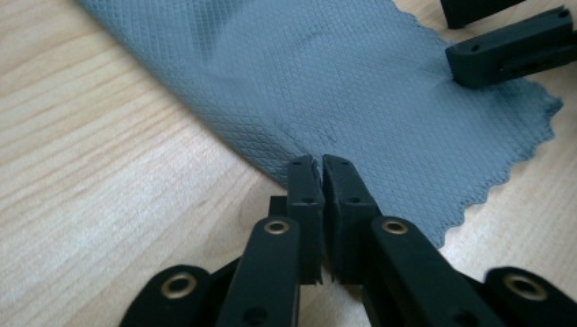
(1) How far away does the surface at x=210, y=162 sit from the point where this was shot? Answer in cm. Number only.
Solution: 12
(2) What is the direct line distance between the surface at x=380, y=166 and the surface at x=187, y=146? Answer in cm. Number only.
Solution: 7
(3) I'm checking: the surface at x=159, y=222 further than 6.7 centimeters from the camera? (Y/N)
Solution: Y
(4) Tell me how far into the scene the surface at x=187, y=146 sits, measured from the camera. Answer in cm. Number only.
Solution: 12
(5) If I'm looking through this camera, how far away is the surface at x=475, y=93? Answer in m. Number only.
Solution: 0.13
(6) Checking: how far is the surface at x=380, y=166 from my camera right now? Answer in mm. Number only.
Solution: 102
